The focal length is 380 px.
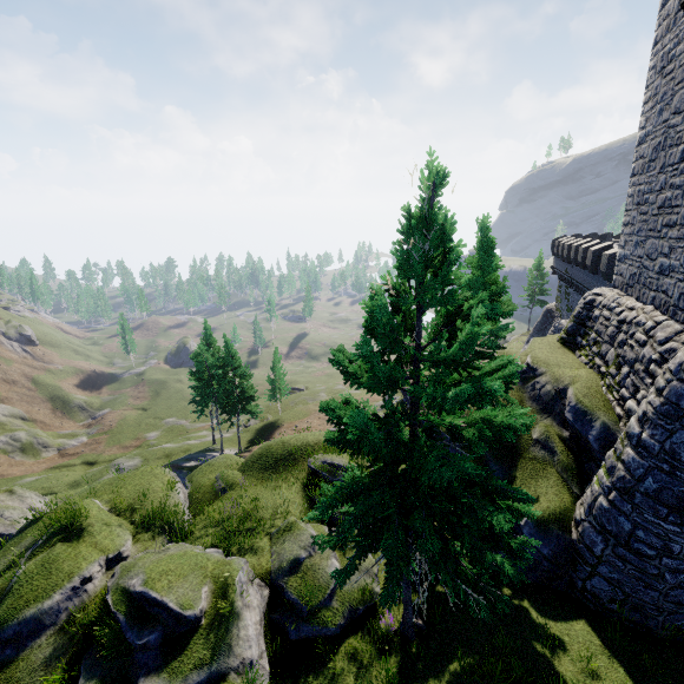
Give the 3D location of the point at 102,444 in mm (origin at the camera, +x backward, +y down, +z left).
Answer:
(-57761, 15174, 35895)

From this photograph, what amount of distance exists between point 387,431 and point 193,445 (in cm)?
4790

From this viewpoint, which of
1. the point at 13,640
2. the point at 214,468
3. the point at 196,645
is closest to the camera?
the point at 196,645

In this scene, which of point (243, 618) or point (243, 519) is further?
point (243, 519)

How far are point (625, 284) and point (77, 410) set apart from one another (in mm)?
82035

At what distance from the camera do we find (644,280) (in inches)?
572

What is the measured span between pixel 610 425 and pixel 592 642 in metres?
6.26

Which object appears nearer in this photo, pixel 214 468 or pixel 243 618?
pixel 243 618

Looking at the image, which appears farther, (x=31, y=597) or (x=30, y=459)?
(x=30, y=459)

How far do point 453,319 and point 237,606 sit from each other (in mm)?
9512

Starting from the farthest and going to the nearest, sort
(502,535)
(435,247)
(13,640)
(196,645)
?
(13,640) → (196,645) → (502,535) → (435,247)

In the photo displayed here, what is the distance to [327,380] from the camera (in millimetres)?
78187

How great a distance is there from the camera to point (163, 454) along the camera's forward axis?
157 feet

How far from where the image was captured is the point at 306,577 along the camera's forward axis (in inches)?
476

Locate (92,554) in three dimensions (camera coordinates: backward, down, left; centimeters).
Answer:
(-1232, 673, 789)

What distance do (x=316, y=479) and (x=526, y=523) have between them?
27.4 feet

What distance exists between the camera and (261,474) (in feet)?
62.3

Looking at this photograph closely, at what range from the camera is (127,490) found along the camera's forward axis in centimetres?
1671

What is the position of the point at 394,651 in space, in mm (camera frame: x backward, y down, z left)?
(-10771, 8642, -1487)

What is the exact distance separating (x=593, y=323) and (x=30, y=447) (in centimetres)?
6939

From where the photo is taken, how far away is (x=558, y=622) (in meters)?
11.0

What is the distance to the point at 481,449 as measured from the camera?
26.5ft

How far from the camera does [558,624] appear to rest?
36.0 feet
